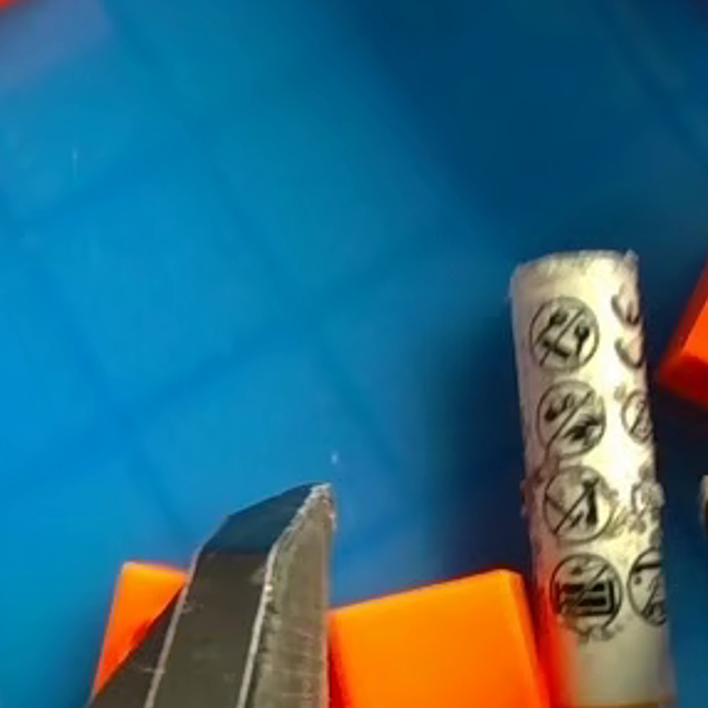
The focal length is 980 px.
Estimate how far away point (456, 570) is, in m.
0.111
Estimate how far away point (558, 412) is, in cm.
10.5
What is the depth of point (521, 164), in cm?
11.8
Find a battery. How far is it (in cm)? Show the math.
Pixel: (595, 483)
Edge pixels: (522, 492), (655, 478)
Span in pixels = sqrt((655 - 522)^2 + (492 - 478)^2) = 134 px
Real span: about 1.4 cm
Depth = focal length * real span / span in pixels = 980 * 1.4 / 134 = 10.2 cm
